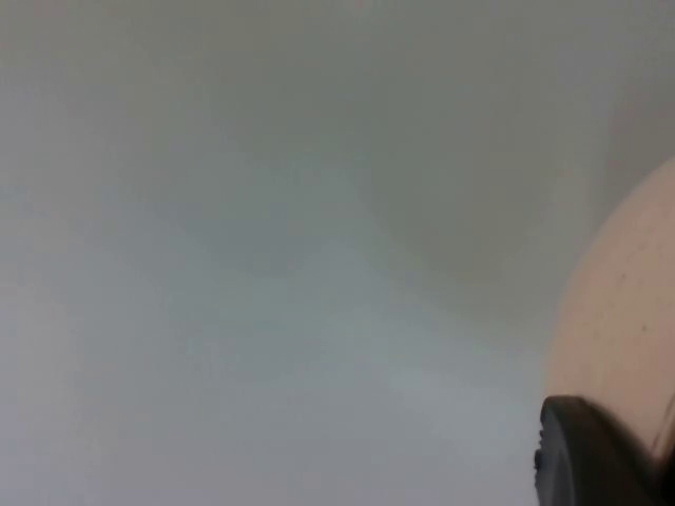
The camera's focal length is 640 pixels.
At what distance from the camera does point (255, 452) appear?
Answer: Around 0.249 meters
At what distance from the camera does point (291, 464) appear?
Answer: Around 0.251 meters
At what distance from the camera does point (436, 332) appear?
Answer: Around 0.242 meters
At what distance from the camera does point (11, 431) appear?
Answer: Around 0.240 meters
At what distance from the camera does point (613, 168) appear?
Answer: Around 0.229 meters
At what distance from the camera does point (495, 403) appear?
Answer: Around 0.250 meters
